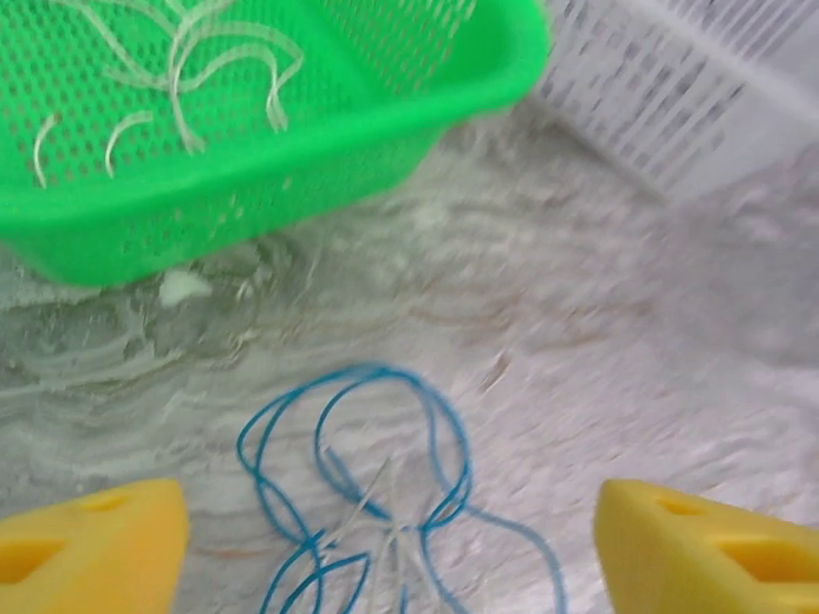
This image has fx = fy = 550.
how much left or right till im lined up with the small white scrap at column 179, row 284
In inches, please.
left 3.6 in
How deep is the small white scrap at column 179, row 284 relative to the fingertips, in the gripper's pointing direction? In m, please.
0.149 m
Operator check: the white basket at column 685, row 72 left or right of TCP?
right
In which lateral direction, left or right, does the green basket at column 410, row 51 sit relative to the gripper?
right
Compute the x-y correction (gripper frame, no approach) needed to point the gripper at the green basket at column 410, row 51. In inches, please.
right 0.4 in / up 2.7 in
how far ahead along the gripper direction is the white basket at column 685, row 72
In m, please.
0.224 m
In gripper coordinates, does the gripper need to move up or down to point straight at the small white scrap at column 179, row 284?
down
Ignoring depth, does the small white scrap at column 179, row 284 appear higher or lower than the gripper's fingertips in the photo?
higher
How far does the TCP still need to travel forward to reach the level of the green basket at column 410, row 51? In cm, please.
25.1 cm
